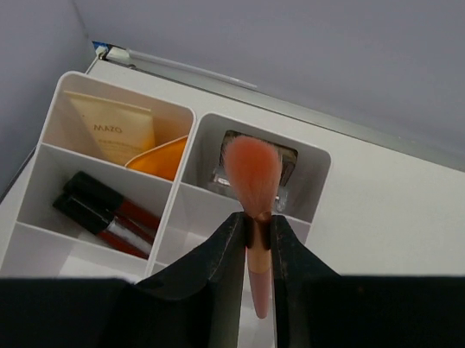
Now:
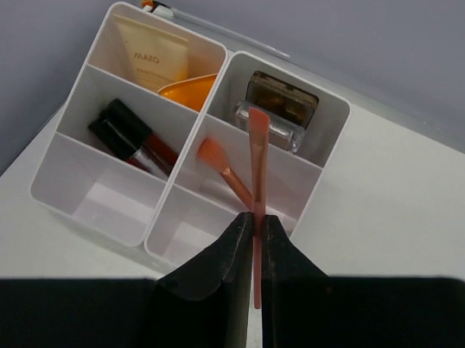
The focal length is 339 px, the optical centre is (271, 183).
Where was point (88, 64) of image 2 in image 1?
[43, 143]
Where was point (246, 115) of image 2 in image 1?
[224, 182]
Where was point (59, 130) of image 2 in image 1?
[19, 220]
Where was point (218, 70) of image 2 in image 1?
[187, 132]
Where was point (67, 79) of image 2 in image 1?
[23, 141]
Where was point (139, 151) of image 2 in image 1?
[113, 223]
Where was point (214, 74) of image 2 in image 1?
[184, 137]
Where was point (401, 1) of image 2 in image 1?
[364, 28]
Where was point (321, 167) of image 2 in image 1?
[310, 222]
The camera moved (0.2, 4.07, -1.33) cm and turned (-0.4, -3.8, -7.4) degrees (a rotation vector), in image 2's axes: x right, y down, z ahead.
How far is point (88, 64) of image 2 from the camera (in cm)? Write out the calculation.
In image 1: (43, 143)
Lens distortion: small
Corrected for the turn = (43, 143) rotated by (0.4, 3.8, 7.4) degrees = (81, 116)
Disparity in y = 116 - 64 = 52 px
Pixels from centre = 116 - 183 = -67 px
Depth = (focal length * move down - pixels from centre * move ahead) / disparity = (339 * 4.07 - (-67) * (-1.33)) / 52 = (1379.73 - 89.11) / 52 = 1290.62 / 52 = 24.8 cm
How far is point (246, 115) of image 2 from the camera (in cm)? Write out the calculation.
In image 1: (224, 182)
Lens distortion: small
Corrected for the turn = (224, 182) rotated by (0.4, 3.8, 7.4) degrees = (247, 175)
Disparity in y = 175 - 115 = 60 px
Pixels from centre = 175 - 183 = -8 px
Depth = (focal length * move down - pixels from centre * move ahead) / disparity = (339 * 4.07 - (-8) * (-1.33)) / 60 = (1379.73 - 10.64) / 60 = 1369.09 / 60 = 22.8 cm
